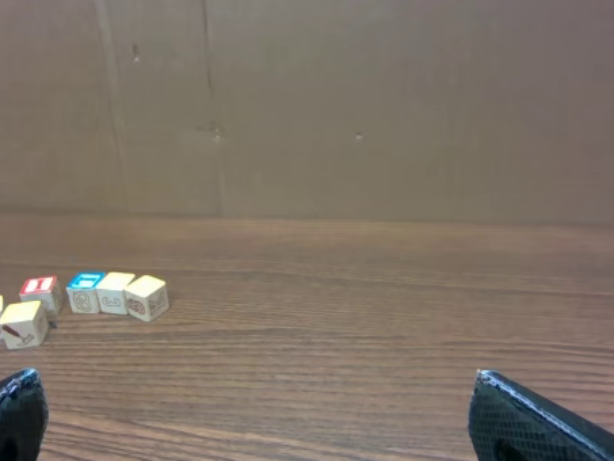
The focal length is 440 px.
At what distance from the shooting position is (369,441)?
0.299 metres

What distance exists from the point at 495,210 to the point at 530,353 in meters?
0.269

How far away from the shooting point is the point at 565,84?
54.3 cm

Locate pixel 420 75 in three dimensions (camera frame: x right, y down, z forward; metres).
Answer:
(0.135, -0.187, 0.549)

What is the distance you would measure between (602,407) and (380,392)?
6.01 inches

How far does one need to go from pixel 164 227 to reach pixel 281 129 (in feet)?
0.700

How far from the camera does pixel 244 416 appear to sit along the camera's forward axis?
0.314m

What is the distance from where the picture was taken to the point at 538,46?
20.81 inches

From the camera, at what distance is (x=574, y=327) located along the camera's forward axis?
418 mm

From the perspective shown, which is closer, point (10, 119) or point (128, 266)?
point (128, 266)

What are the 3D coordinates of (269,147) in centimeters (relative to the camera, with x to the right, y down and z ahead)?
(-5.3, -11.3, 59.7)

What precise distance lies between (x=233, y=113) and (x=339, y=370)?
14.62 inches

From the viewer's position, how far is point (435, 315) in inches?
16.93

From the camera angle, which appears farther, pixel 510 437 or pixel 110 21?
pixel 110 21

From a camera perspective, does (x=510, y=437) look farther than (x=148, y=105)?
No

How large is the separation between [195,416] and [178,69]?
1.437ft

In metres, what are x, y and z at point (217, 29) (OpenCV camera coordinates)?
(-0.113, -0.252, 0.540)

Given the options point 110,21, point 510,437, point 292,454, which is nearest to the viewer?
point 510,437

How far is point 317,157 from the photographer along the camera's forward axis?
0.599 m

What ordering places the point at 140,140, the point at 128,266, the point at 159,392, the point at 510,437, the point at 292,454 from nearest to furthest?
1. the point at 510,437
2. the point at 292,454
3. the point at 159,392
4. the point at 128,266
5. the point at 140,140

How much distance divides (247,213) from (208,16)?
0.867 feet

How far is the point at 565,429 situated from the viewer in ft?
0.237

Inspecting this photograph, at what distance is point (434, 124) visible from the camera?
1.875ft
